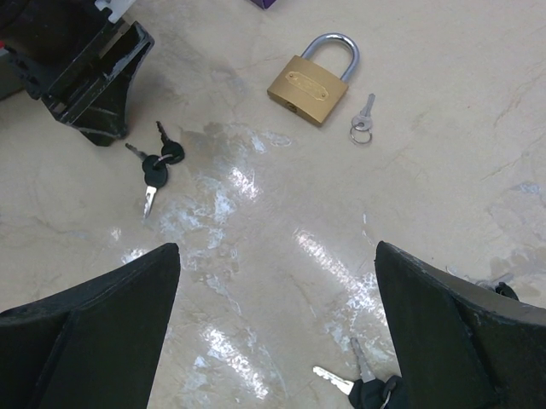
Is the brass padlock less than 10 cm from the gripper's fingertips? (Y/N)
Answer: N
Is the small silver key at <344, 385> less than 10 cm from the gripper's fingertips? (Y/N)
Answer: N
Is the black-headed key at <156, 174> less than 10 cm from the gripper's fingertips? (Y/N)
Answer: N
